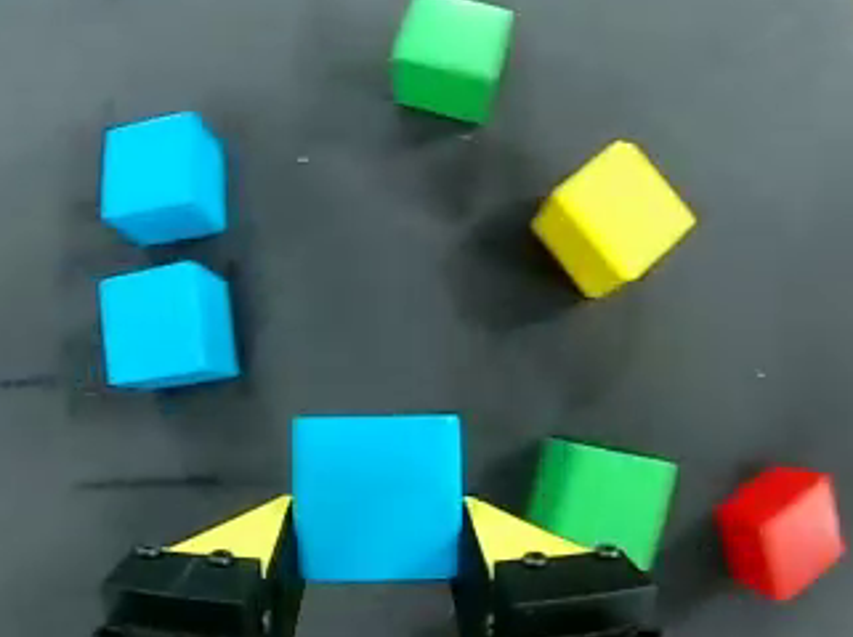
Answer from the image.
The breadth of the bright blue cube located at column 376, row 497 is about 0.03 m.
